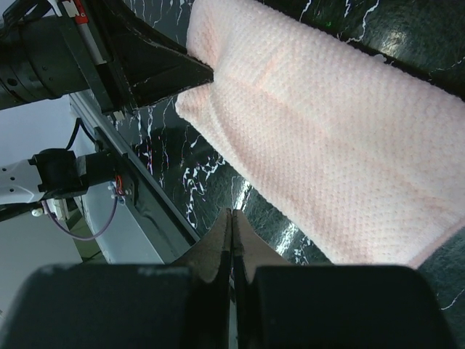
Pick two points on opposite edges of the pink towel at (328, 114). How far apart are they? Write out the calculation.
Real size ≈ 12.5 cm
Endpoints: (282, 211), (359, 51)
Apparent size = √((359 − 282)² + (211 − 51)²) = 178 px
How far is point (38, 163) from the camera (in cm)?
47.1
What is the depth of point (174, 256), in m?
0.483
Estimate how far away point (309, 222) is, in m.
0.215
